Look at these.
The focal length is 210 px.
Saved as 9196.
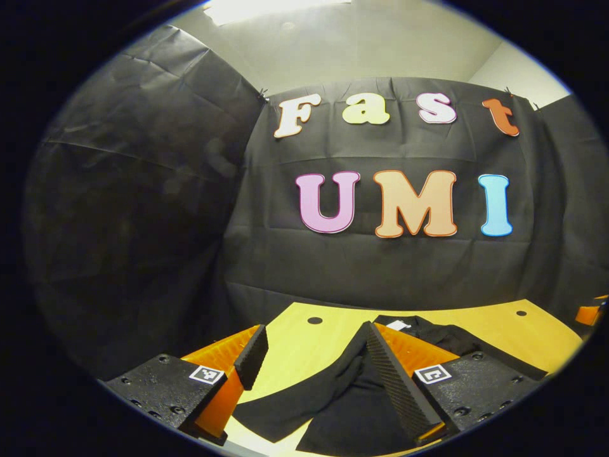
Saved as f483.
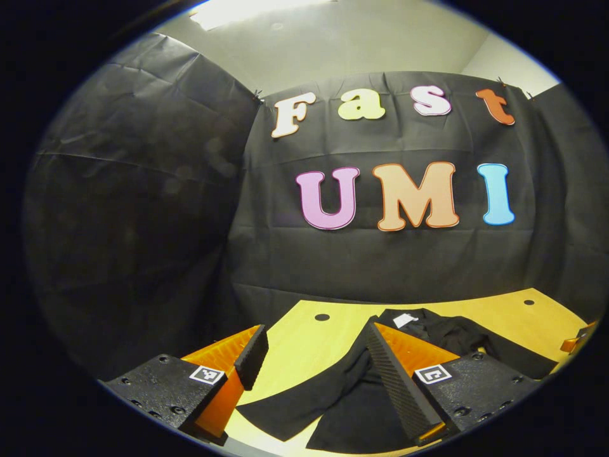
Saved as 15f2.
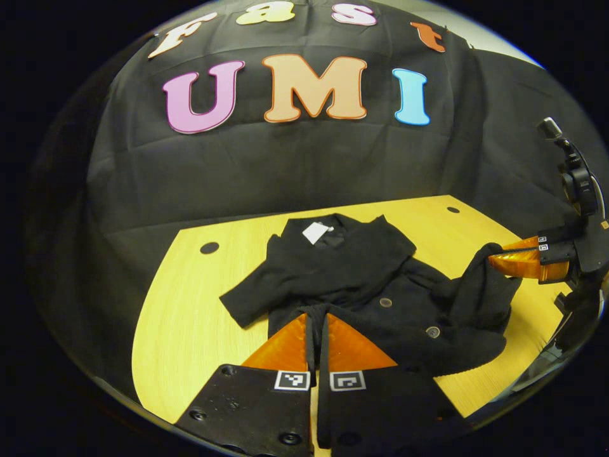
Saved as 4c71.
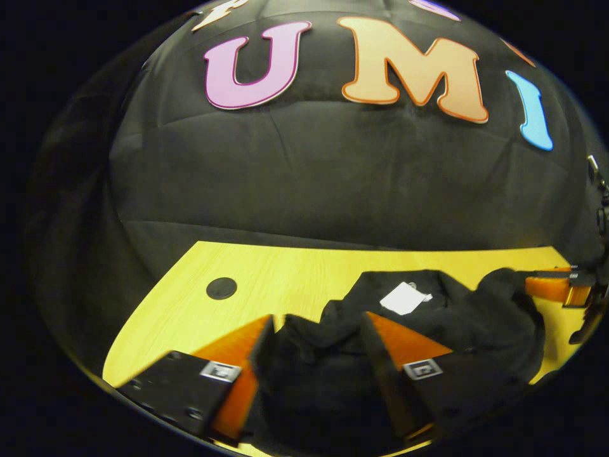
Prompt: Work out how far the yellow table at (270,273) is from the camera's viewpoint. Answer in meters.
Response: approx. 0.289 m

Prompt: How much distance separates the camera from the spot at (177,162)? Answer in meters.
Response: approx. 0.410 m

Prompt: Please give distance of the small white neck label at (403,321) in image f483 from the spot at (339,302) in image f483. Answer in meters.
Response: approx. 0.349 m

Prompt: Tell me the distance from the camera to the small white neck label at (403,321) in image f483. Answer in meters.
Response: approx. 0.490 m

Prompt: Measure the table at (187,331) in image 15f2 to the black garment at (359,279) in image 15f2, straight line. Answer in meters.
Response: approx. 0.282 m

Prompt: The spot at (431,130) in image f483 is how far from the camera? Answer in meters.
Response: approx. 0.610 m

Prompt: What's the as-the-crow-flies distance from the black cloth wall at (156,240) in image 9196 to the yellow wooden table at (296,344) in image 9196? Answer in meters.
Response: approx. 0.584 m

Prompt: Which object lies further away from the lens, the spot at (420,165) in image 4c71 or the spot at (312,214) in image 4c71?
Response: the spot at (312,214) in image 4c71

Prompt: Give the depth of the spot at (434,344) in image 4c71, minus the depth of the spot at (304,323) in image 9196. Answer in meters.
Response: -0.488 m

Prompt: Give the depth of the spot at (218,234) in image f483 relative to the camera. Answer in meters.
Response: approx. 0.885 m

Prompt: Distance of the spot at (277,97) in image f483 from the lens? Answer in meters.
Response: approx. 0.977 m

